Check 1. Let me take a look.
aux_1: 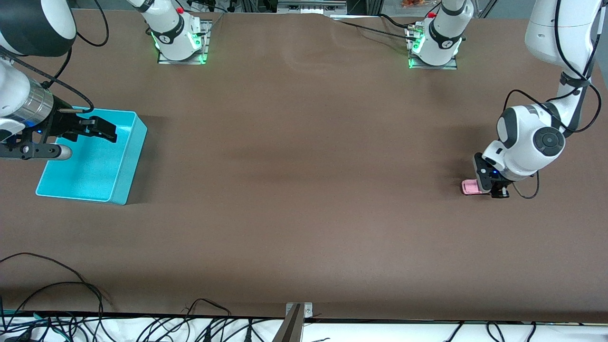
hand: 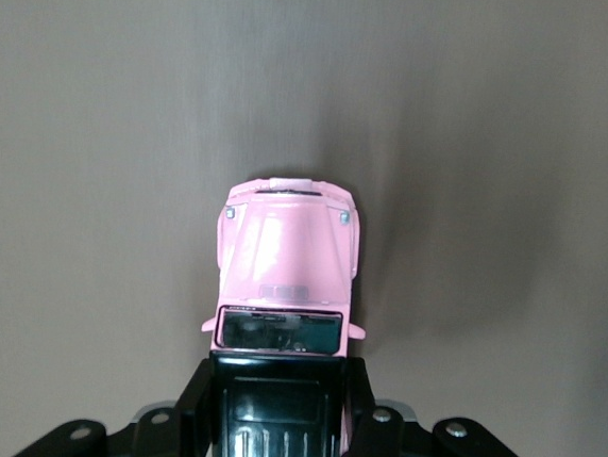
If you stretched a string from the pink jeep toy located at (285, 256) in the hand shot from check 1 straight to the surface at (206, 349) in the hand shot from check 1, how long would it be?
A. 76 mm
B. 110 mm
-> A. 76 mm
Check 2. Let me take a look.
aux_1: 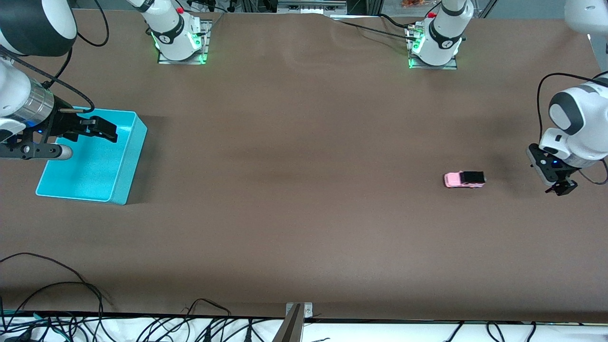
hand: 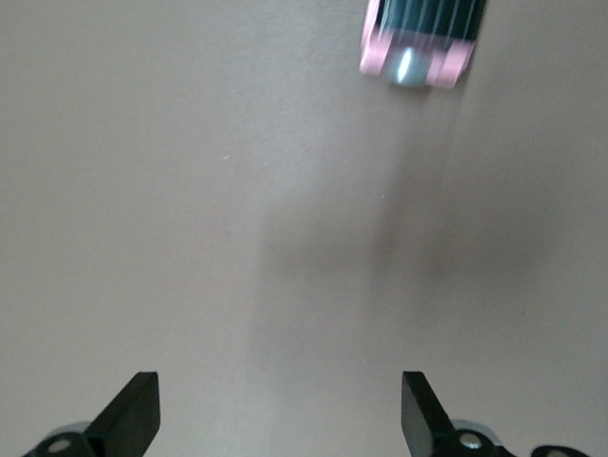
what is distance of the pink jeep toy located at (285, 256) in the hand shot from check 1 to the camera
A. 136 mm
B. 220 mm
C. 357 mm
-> A. 136 mm
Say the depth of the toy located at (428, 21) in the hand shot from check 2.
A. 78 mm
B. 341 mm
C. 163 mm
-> C. 163 mm
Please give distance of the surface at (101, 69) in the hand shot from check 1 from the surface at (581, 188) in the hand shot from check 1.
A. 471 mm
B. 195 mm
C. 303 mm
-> B. 195 mm
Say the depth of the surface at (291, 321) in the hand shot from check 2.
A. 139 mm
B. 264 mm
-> B. 264 mm
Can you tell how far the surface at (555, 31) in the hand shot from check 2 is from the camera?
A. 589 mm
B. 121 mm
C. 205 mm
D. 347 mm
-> C. 205 mm
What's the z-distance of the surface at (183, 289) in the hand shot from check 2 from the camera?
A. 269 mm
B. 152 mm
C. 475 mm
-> A. 269 mm
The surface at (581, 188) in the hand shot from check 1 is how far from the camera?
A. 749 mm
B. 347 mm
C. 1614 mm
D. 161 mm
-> D. 161 mm
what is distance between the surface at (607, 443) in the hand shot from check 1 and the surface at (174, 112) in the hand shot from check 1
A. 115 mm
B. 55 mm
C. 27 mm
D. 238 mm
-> D. 238 mm
